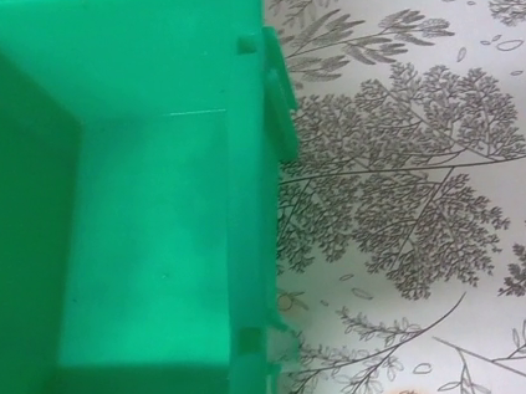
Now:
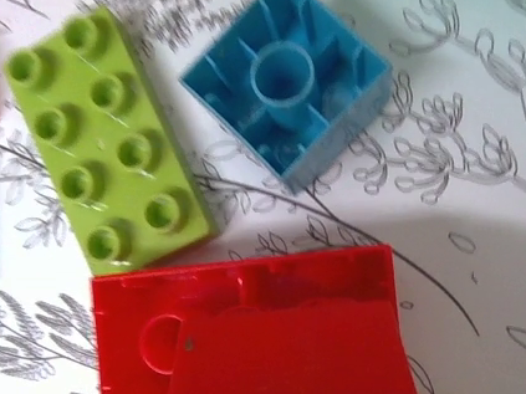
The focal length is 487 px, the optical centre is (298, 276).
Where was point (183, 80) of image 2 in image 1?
out of view
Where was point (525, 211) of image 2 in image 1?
out of view
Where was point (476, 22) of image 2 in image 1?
out of view
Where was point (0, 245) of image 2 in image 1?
out of view
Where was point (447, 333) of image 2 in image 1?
out of view
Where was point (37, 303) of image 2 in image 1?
out of view
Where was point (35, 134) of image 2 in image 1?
out of view
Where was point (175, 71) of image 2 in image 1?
out of view
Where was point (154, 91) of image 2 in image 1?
out of view
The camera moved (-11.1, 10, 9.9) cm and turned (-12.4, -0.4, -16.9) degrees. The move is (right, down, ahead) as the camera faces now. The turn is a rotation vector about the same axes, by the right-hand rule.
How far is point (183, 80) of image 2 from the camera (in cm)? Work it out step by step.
Same point in image 1: out of view, so can't triangulate
Depth by eye ≈ 10.1 cm
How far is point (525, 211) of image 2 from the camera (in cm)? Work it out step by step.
Same point in image 1: out of view, so can't triangulate
Depth by eye ≈ 11.3 cm
